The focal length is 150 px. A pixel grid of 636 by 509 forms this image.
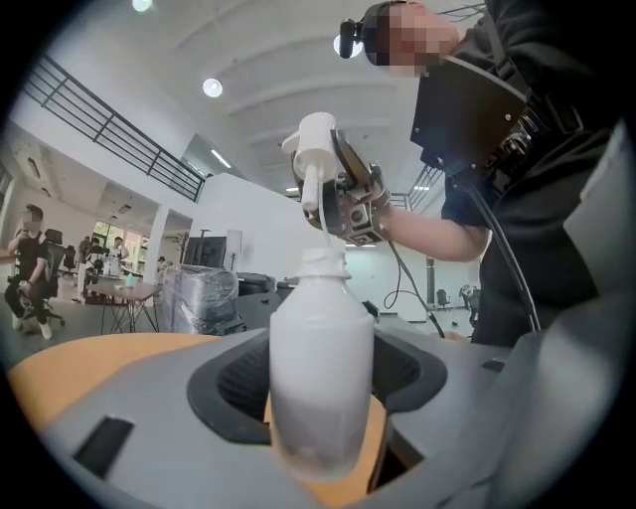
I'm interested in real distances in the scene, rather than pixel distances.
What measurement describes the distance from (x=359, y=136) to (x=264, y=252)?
19.436ft

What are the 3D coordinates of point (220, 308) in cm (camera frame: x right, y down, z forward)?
(-100.5, 59.6, 134.6)

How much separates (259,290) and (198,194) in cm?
477.2

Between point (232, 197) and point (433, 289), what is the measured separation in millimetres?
10379

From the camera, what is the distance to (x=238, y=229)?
358.2cm

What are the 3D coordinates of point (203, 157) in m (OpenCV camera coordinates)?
(-5.514, -4.581, 5.521)

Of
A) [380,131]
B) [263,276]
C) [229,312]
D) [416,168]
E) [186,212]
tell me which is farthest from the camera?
[416,168]

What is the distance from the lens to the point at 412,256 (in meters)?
6.02

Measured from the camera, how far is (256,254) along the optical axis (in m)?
3.34

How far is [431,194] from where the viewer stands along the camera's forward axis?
2985mm

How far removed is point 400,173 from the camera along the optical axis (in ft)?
21.79

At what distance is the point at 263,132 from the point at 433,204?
6974 millimetres

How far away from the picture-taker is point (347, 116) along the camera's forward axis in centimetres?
443.4

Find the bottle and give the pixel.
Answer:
[321,378]

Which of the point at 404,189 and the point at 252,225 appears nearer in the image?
the point at 252,225

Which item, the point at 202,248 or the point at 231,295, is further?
the point at 202,248

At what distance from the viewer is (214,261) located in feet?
9.80

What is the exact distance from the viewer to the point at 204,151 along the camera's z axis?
5.16 metres
